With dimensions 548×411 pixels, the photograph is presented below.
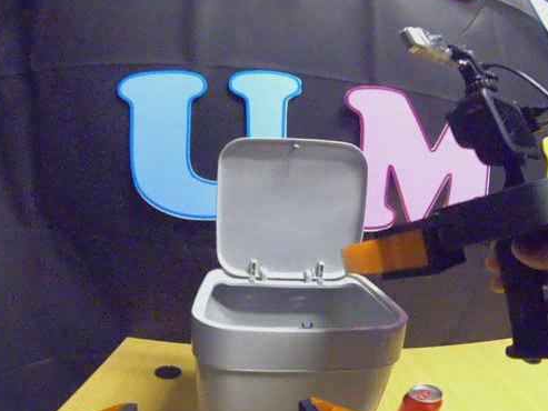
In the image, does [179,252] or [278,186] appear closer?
[278,186]

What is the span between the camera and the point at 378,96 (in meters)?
0.64

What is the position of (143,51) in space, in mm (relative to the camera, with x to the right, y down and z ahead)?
(-232, -342, 589)

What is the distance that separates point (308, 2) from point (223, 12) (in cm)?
17.0

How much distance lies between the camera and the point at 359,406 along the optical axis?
0.29m

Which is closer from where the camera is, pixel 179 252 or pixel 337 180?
pixel 337 180

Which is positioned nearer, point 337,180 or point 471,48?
point 337,180

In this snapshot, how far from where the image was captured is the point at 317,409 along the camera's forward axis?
12.3cm

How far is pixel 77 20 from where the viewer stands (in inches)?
21.99

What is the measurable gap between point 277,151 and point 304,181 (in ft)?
0.18

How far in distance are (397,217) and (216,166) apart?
36.8cm

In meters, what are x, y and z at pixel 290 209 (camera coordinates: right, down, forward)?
(0.022, 0.005, 0.470)

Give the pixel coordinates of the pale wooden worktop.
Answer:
(507,410)

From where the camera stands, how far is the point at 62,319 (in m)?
0.67

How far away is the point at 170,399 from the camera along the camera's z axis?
526 millimetres

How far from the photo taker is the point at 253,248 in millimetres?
476

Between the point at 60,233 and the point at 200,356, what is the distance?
528mm

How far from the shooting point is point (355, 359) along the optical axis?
0.931ft
